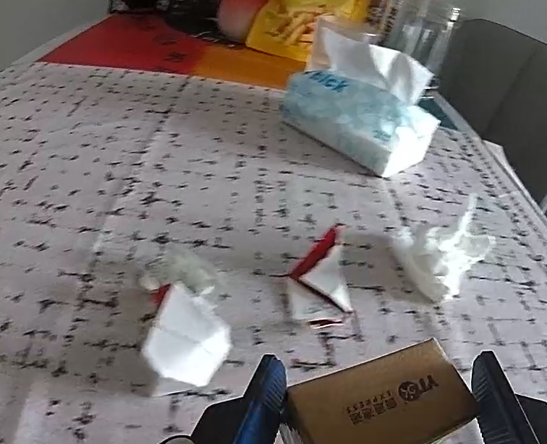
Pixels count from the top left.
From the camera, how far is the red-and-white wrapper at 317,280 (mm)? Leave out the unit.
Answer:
268
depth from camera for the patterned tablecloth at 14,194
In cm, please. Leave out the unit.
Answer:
29.8
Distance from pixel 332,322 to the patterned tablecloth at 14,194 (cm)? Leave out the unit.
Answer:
25.2
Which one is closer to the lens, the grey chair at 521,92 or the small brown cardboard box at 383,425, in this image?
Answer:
small brown cardboard box
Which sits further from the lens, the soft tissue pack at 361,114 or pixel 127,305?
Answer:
soft tissue pack at 361,114
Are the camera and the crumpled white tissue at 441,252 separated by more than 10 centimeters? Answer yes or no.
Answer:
yes
